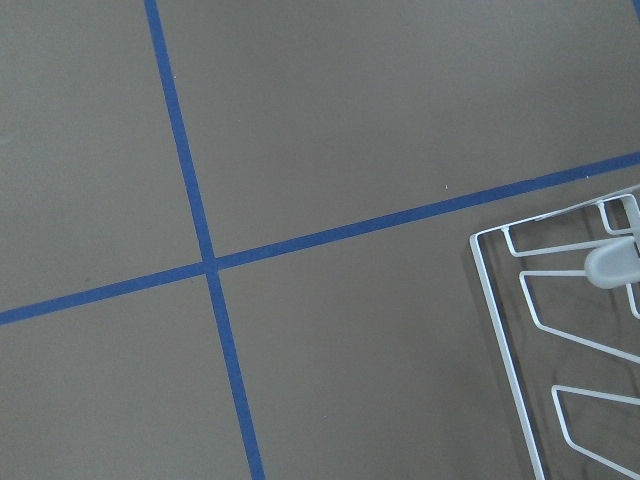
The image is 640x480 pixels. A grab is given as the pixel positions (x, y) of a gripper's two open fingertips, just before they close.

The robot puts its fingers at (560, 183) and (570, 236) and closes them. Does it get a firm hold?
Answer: Yes

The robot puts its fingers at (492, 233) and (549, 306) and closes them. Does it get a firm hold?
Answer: No

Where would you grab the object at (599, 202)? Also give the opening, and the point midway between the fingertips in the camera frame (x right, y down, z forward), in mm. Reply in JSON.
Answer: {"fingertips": [[565, 230], [569, 187]], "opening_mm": 35, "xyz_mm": [197, -26, 369]}

